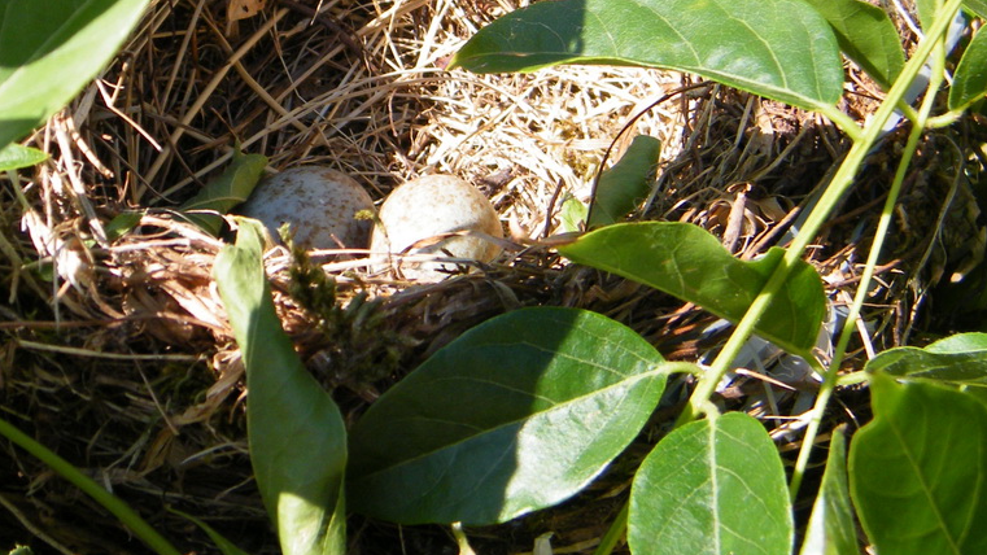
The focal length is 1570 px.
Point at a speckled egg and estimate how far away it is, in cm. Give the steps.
Location: (313, 206)
Edge pixels: (252, 196), (370, 222)
Size in pixels = √((370 - 252)² + (222 - 196)²) = 121 px
Actual size ≈ 2.3 cm
Distance = focal length × actual size / size in pixels = 1570 × 2.3 / 121 = 29.8 cm
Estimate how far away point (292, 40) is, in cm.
35.5
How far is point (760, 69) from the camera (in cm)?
21.0
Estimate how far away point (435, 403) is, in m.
0.205
